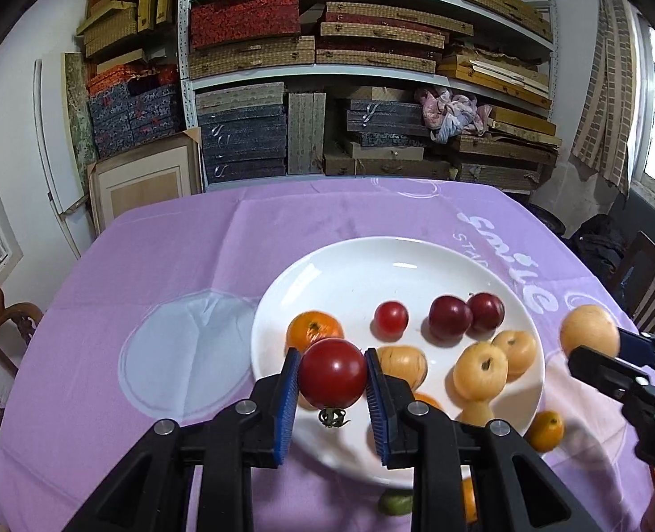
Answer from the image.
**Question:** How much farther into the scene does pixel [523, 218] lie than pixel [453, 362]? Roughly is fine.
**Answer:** The range offset of pixel [523, 218] beyond pixel [453, 362] is 26 centimeters.

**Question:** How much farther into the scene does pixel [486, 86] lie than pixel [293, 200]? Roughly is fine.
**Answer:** The range offset of pixel [486, 86] beyond pixel [293, 200] is 45 centimeters.

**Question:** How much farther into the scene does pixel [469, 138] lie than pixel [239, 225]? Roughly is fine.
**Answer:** The range offset of pixel [469, 138] beyond pixel [239, 225] is 61 centimeters.

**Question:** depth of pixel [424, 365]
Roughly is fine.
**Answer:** The depth of pixel [424, 365] is 17 centimeters.

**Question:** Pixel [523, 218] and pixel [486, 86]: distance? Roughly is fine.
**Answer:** From pixel [523, 218] to pixel [486, 86] it is 95 centimeters.

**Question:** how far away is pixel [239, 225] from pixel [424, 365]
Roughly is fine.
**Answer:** In the real scene, pixel [424, 365] and pixel [239, 225] are separated by 35 centimeters, point to point.

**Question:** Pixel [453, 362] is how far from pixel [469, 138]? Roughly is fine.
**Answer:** The actual distance between pixel [469, 138] and pixel [453, 362] is close to 119 centimeters.

